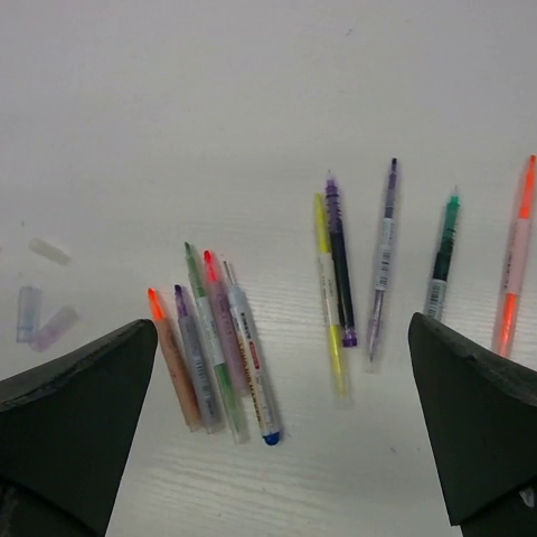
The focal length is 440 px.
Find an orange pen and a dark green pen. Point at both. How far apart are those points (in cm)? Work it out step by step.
Orange pen: pixel (175, 360), depth: about 30.3 cm
Dark green pen: pixel (442, 257), depth: about 27.9 cm
Gap in the image plane: about 18.9 cm
Depth gap = 30.3 - 27.9 = 2.4 cm
Total distance = sqrt(gap in the image plane^2 + depth gap^2) = sqrt(18.9^2 + 2.4^2) = 19.1 cm
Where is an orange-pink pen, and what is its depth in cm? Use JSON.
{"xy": [515, 260], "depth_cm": 27.1}
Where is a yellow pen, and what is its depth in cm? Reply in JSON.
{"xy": [329, 297], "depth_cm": 29.3}
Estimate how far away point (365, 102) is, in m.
0.317
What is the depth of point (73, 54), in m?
0.388
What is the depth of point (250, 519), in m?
0.276
